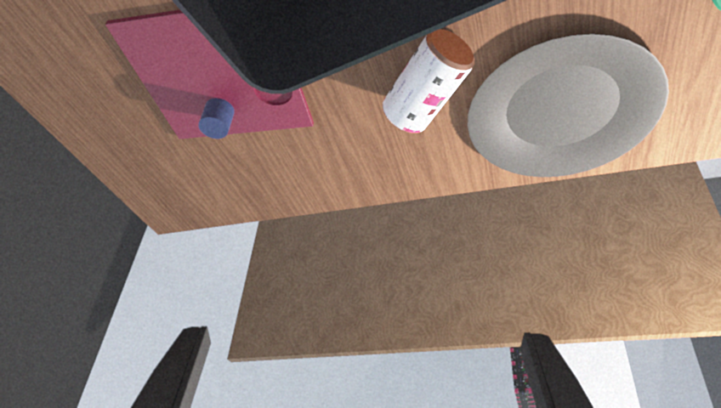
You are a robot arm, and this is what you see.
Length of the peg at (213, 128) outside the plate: 1.6 inches
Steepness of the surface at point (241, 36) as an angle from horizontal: 90°
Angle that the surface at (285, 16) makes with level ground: 90°
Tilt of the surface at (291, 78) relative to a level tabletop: 90°
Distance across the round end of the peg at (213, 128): 1.6 inches
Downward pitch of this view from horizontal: 38°
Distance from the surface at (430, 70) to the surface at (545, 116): 8.4 inches
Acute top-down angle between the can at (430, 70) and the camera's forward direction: 21°
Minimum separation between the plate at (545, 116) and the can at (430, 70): 1.5 inches
